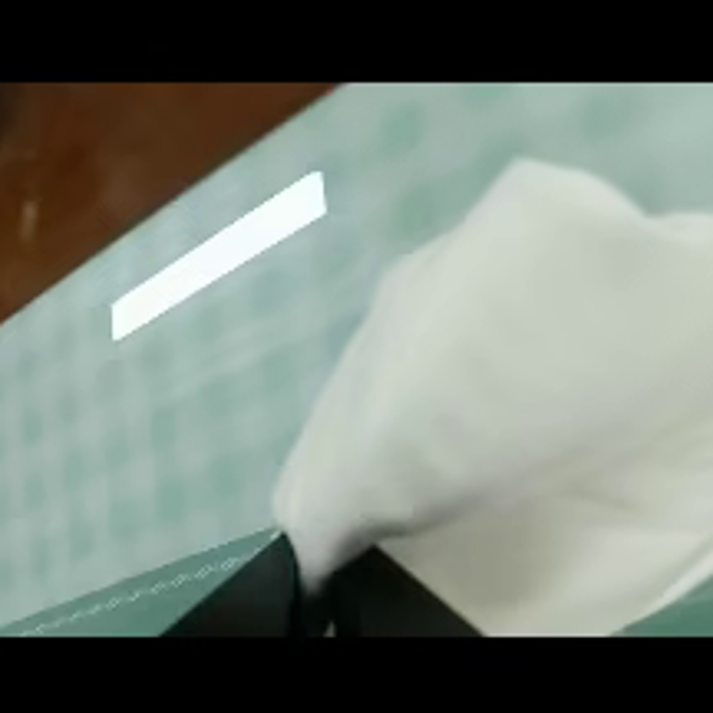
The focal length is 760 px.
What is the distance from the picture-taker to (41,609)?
0.803 meters

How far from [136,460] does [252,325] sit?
0.193 meters

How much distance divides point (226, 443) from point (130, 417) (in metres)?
0.136

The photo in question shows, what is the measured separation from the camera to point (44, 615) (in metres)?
0.796

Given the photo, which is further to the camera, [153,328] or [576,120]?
[153,328]

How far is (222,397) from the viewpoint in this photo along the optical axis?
0.707m

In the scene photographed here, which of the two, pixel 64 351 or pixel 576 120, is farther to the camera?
pixel 64 351

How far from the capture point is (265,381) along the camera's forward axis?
0.683 meters

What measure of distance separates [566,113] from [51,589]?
68.4cm

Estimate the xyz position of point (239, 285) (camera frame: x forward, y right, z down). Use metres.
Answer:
(0.717, -0.111, -0.067)

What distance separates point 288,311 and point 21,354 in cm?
41.0

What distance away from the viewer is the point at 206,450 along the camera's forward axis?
0.708 m

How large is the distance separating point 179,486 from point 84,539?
0.149m

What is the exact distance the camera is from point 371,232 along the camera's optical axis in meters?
0.646

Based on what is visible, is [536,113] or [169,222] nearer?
[536,113]

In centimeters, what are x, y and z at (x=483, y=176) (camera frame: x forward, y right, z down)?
(59.3, 9.6, -13.7)

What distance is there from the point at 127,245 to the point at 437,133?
1.222ft

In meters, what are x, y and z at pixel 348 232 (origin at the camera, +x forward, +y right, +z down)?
(0.658, -0.007, -0.106)

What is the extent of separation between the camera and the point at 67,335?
852 mm

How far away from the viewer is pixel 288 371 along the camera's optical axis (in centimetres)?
67.0

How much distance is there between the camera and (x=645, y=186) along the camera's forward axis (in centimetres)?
52.4
